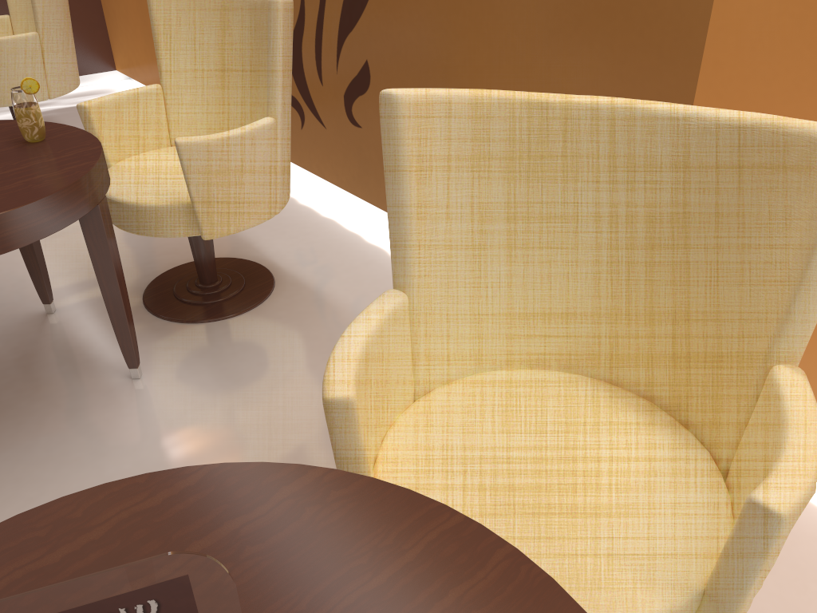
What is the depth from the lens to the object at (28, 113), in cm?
196.4
